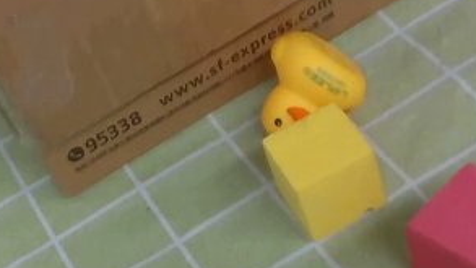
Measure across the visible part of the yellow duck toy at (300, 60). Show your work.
True span ≈ 3.7 cm
Edge pixels: (292, 33), (316, 109)
Span in pixels = √((316 − 292)² + (109 − 33)²) = 80 px
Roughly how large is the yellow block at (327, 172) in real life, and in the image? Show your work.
True span ≈ 5.1 cm
Edge pixels: (300, 120), (353, 222)
Span in pixels = √((353 − 300)² + (222 − 120)²) = 115 px
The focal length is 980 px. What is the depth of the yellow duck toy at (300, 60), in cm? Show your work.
Depth = focal length × true span / span in pixels = 980 × 3.7 / 80 = 45.3 cm
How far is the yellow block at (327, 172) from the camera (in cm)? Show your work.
Depth = focal length × true span / span in pixels = 980 × 5.1 / 115 = 43.5 cm
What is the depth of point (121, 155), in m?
0.491
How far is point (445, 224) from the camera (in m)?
0.381
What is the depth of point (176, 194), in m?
0.480
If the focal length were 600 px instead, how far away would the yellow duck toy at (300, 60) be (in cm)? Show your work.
Depth = focal length × true span / span in pixels = 600 × 3.7 / 80 = 27.8 cm
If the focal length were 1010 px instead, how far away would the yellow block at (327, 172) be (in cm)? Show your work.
Depth = focal length × true span / span in pixels = 1010 × 5.1 / 115 = 44.8 cm
